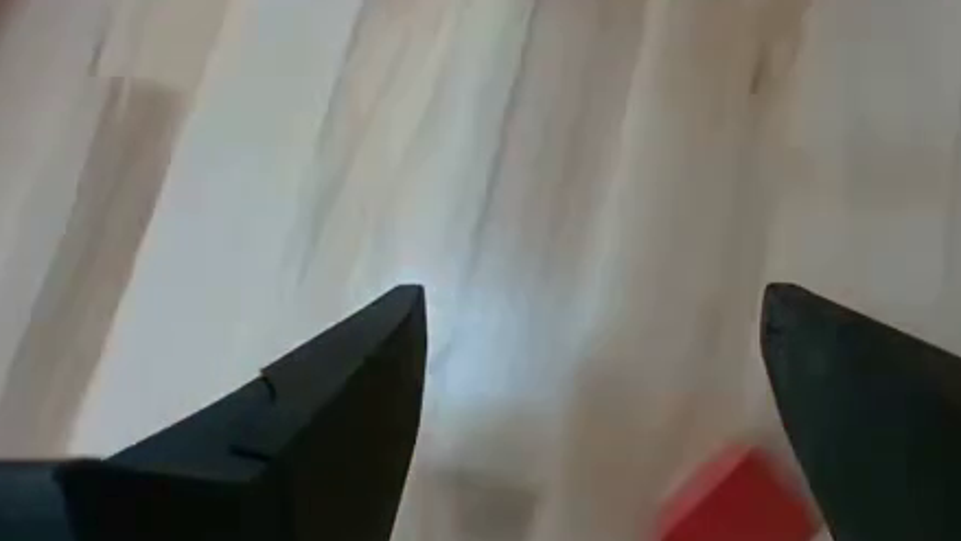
> State the distance between the gripper fingertips and the red block near (736, 515). Tell me briefly.
Around 9.4 centimetres, I'd say.
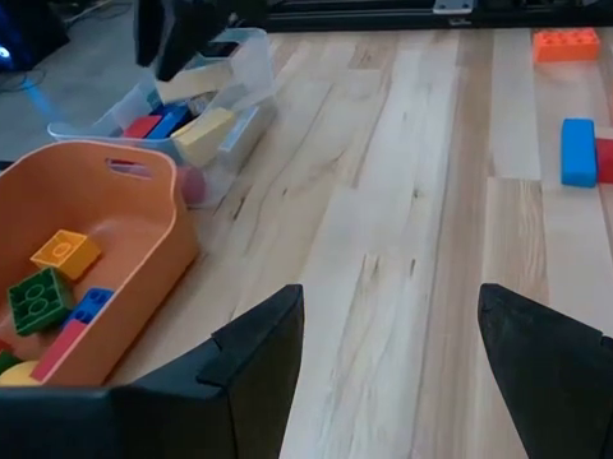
> State the distance between the gripper fingertips and the round orange plastic bowl near (132, 242). Tell me briefly.
Around 31.1 centimetres, I'd say.
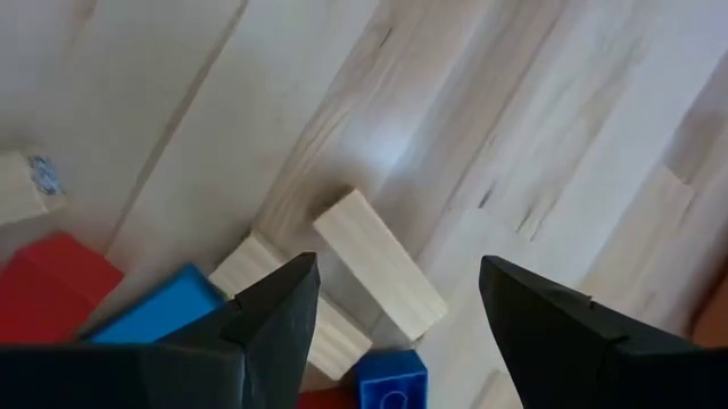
> State the distance between the gripper fingertips and the blue block near (165, 309). Tell me briefly.
Around 9.9 centimetres, I'd say.
